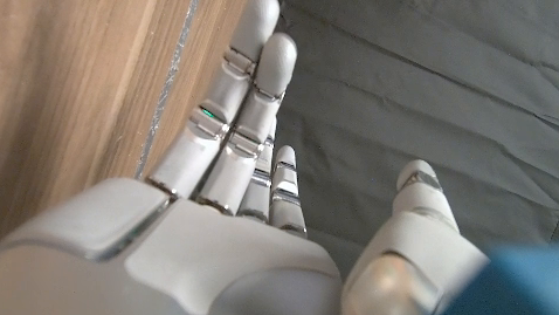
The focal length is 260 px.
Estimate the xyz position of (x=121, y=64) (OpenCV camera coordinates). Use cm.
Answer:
(-11.2, -6.0, 18.3)

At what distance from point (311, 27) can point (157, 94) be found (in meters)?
0.38

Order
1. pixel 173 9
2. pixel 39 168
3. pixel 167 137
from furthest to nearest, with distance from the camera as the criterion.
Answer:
pixel 167 137, pixel 173 9, pixel 39 168

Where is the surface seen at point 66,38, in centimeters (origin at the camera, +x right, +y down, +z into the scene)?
(-10.9, -5.6, 13.2)

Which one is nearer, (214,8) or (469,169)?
(214,8)

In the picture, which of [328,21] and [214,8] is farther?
[328,21]

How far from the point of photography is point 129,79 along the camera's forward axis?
200mm

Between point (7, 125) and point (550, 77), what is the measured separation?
0.83 metres

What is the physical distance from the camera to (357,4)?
20.88 inches

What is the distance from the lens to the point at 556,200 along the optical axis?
1.873ft

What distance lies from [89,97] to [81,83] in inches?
0.51

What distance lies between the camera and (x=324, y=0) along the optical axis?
1.732 feet

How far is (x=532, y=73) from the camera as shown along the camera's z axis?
55.2cm

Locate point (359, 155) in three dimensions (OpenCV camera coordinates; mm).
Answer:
(166, -5, 544)

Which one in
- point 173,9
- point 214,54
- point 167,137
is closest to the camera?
point 173,9

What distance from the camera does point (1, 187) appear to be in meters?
0.12

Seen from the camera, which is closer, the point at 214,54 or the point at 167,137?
the point at 167,137

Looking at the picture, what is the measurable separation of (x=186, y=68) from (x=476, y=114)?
0.58 m

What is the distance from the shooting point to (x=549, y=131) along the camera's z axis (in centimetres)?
56.1

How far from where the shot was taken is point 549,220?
0.57m

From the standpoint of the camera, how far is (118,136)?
8.36 inches

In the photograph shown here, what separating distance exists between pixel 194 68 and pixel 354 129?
13.31 inches

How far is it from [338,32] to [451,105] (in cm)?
27.7
